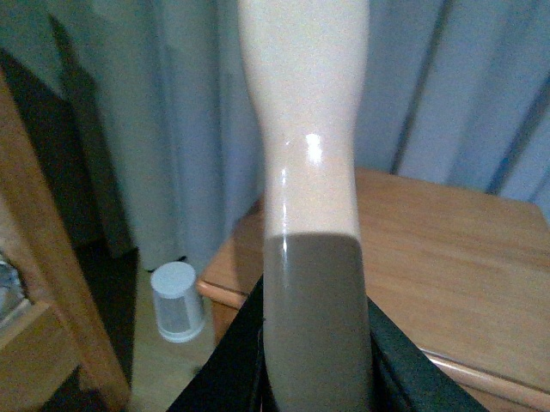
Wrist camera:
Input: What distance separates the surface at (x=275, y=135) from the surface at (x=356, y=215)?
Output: 2.9 cm
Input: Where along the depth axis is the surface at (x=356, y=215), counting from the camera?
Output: 8.3 cm
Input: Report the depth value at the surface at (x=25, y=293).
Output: 41.1 cm
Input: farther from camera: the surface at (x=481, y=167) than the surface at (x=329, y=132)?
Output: yes
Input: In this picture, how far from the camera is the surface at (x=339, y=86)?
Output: 9.0 cm
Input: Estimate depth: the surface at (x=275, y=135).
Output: 8.8 cm
